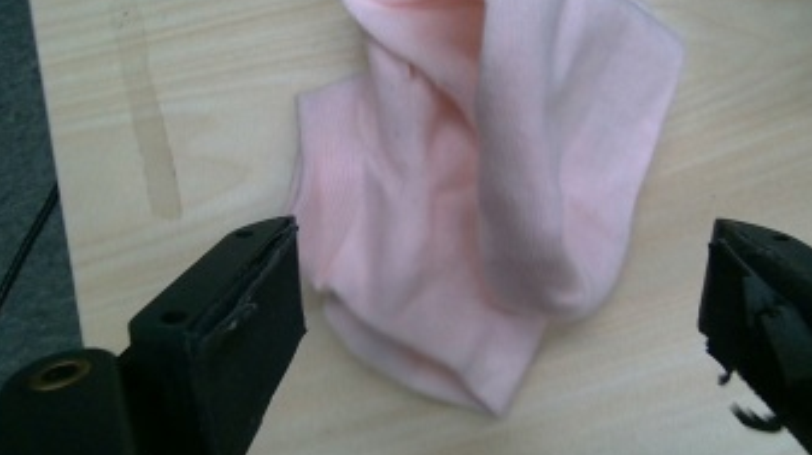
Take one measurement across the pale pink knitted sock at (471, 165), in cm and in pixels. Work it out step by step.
Real size ≈ 11.3 cm
Opposite edges: (300, 114), (630, 213)
Size in the image = √((630 − 300)² + (213 − 114)²) = 345 px
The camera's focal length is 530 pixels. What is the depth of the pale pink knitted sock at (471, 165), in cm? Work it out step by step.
Depth = focal length × real size ÷ size in the image = 530 × 11.3 ÷ 345 = 17.4 cm
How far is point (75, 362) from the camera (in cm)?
6.5
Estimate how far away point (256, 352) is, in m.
0.081
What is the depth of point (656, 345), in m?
0.165
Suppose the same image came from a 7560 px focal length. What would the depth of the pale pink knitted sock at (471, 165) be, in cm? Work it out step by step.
Depth = focal length × real size ÷ size in the image = 7560 × 11.3 ÷ 345 = 247.6 cm
